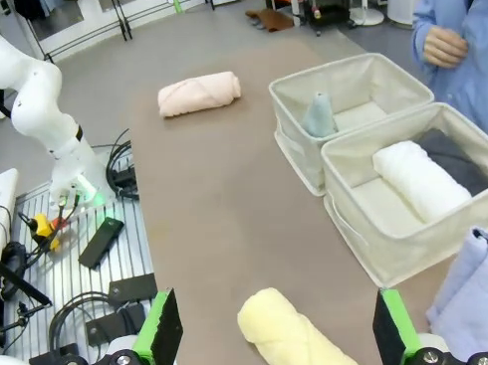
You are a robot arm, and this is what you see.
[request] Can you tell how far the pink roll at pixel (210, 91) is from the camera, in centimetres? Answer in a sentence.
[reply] From where the picture was taken, the pink roll at pixel (210, 91) is about 88.4 centimeters away.
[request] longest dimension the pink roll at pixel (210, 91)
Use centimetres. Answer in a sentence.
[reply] In the real world, the longest dimension of the pink roll at pixel (210, 91) is about 21.7 centimeters.
